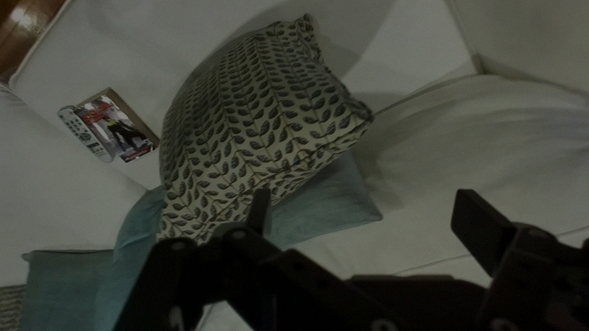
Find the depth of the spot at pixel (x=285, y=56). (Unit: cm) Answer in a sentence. Its depth is about 57.2cm.
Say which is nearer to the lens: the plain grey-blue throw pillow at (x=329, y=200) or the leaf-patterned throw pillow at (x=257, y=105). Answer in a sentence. The closer one is the leaf-patterned throw pillow.
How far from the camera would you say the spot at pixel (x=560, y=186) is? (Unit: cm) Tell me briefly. Roughly 56.6cm from the viewpoint.
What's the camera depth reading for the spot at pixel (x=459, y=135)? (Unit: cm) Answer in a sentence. It's roughly 67.0cm from the lens.
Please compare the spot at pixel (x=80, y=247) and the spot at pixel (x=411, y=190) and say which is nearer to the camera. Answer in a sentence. The closer one is the spot at pixel (x=411, y=190).
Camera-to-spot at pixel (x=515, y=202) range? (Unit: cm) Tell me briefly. Roughly 58.8cm from the viewpoint.
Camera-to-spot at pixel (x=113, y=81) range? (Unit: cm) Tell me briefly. Close to 77.8cm.
